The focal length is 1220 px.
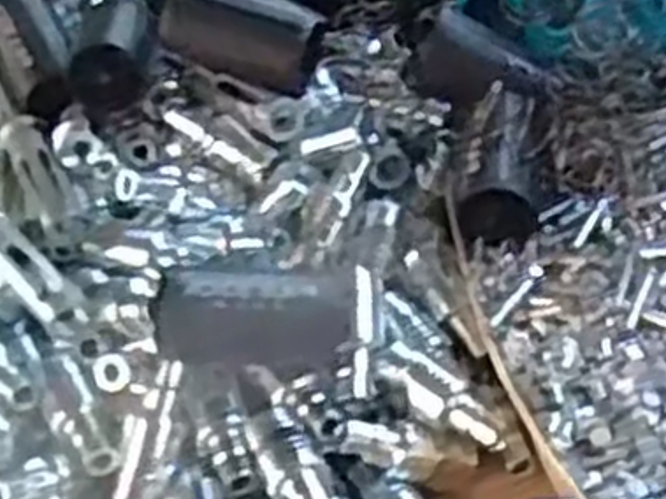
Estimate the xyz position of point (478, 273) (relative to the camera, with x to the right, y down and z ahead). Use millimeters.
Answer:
(57, 9, 478)

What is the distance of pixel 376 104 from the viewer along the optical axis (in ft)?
1.73

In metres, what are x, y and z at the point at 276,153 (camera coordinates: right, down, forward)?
(-0.023, -0.040, 0.516)

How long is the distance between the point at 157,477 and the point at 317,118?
16.2 centimetres

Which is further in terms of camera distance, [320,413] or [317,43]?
[317,43]

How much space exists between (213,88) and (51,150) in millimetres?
72

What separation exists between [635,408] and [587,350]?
3.2 centimetres

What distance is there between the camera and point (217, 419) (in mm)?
457

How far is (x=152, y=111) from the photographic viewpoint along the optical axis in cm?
55.6

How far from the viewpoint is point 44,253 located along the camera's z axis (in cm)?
51.3

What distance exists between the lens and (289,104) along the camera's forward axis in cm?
51.6

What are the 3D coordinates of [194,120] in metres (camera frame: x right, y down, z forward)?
(-0.059, -0.056, 0.537)

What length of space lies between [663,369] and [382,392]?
4.10 inches

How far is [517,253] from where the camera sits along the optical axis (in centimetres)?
47.8

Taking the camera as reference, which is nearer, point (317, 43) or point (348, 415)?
point (348, 415)

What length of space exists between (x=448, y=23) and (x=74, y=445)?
228mm

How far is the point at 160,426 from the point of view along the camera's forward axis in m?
0.45

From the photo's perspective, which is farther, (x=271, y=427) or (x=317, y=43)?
(x=317, y=43)

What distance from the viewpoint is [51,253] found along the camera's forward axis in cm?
51.8

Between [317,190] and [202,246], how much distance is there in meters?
0.05

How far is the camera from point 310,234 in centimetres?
49.1
